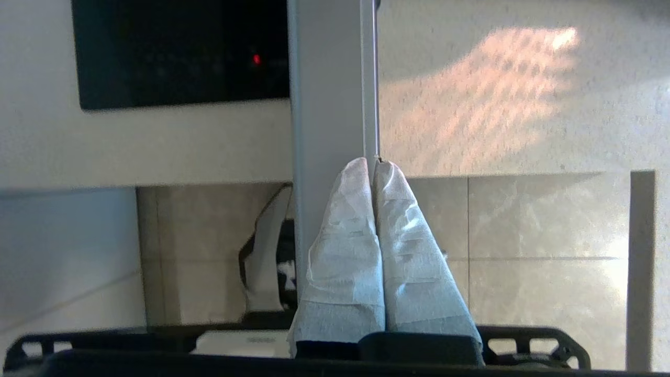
**I need to know: is the spot at 578,310 nearer the camera than the spot at 645,235 is?
A) Yes B) No**
B

**If I drew a straight line from the spot at 645,235 to the spot at 652,145, how long would it be?
A) 108mm B) 56mm**
A

**I'd like the distance from the camera to the spot at 652,145.
A) 753mm B) 1466mm C) 386mm**
C

**How far is the spot at 634,148 from where the picture was taken?
A) 388mm B) 232mm C) 138mm**
A

